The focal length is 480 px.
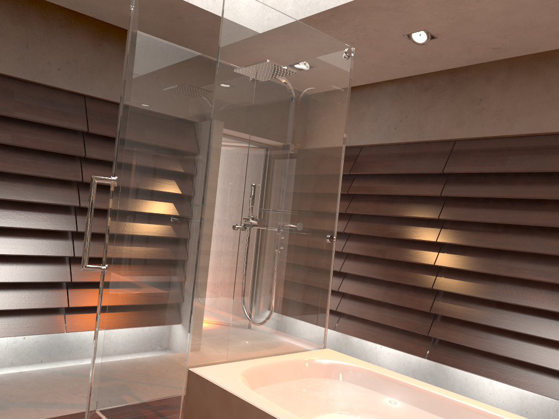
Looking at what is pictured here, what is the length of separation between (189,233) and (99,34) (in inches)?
72.1

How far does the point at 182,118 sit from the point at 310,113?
919 millimetres

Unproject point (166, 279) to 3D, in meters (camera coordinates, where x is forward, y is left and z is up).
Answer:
(3.01, 0.71, -0.43)

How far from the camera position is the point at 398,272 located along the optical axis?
13.8 feet

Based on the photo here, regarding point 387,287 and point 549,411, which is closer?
point 549,411

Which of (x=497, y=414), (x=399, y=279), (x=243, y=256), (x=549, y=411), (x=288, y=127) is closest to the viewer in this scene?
(x=497, y=414)

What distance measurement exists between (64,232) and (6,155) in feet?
2.24

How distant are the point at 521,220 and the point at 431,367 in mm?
1447

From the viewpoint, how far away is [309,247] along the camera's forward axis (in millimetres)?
2583

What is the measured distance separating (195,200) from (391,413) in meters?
1.75

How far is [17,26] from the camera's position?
11.1ft

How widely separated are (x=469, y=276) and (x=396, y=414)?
202 centimetres

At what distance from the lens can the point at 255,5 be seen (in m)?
2.27

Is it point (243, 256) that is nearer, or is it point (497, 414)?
point (497, 414)

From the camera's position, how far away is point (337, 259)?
4.75m

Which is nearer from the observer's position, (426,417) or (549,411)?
(426,417)

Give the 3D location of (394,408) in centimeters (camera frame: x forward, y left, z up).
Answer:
(211, -50, -87)

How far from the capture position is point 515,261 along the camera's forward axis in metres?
3.50

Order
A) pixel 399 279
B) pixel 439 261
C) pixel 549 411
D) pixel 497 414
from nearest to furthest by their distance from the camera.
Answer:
1. pixel 497 414
2. pixel 549 411
3. pixel 439 261
4. pixel 399 279

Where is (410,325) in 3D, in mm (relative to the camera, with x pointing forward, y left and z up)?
(4040, -1096, -973)

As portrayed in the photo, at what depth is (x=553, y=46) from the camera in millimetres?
3177

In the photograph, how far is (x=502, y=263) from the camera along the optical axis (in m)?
3.55

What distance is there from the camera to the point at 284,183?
2.44 metres
